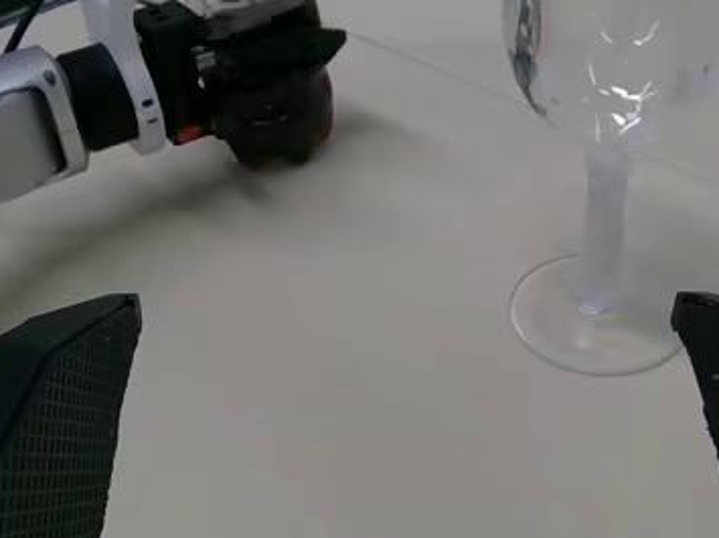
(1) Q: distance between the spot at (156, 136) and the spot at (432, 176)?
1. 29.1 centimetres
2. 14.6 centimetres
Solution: 2. 14.6 centimetres
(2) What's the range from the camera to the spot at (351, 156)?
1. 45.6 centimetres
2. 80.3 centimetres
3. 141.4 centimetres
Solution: 1. 45.6 centimetres
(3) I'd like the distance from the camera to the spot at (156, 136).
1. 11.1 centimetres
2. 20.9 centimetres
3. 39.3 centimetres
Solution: 3. 39.3 centimetres
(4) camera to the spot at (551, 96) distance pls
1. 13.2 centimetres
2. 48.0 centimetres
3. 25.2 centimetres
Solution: 3. 25.2 centimetres
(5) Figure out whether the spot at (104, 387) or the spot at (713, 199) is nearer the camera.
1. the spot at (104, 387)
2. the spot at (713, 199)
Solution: 1. the spot at (104, 387)
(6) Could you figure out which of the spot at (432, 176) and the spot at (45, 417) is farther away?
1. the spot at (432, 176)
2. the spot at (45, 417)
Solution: 1. the spot at (432, 176)
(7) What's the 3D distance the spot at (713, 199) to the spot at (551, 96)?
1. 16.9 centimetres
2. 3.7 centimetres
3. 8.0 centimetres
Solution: 1. 16.9 centimetres
